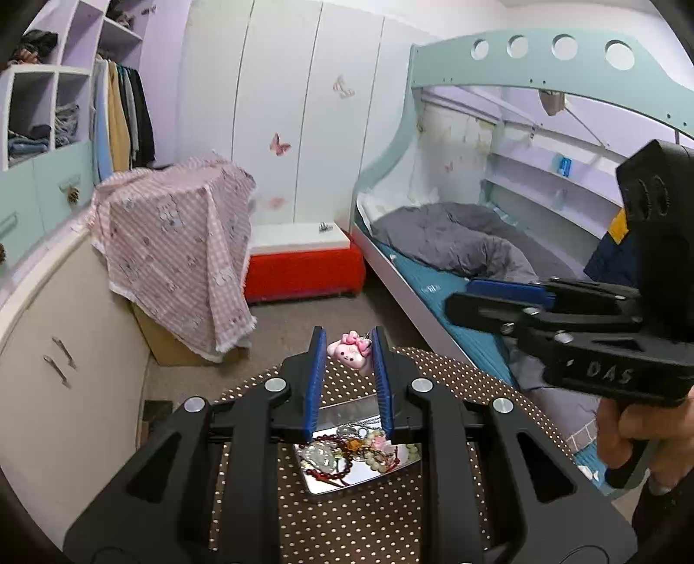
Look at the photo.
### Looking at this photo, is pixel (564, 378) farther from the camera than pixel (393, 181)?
no

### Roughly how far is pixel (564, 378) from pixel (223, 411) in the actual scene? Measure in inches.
4.6

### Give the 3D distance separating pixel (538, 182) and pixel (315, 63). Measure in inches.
64.4

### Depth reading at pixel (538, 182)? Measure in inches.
57.5

